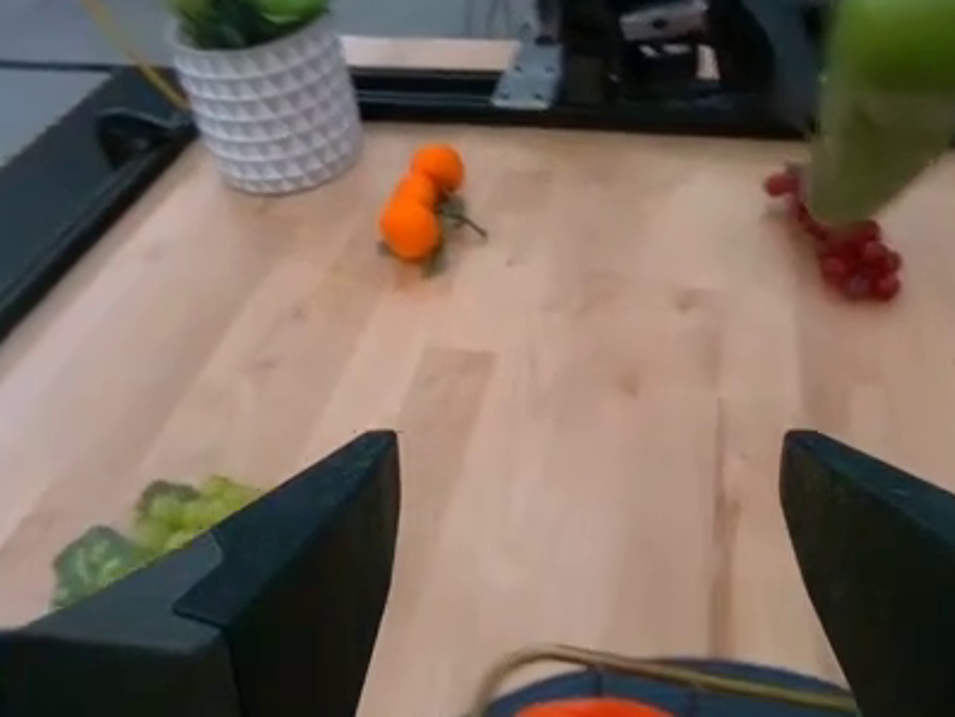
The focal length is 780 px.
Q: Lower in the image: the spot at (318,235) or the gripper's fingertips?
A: the gripper's fingertips
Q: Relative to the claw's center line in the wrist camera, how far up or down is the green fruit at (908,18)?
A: up by 6.3 centimetres
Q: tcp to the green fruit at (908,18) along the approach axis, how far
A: about 9.5 centimetres
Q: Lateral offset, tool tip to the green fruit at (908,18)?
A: right by 7.9 centimetres
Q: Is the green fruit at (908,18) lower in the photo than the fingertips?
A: no
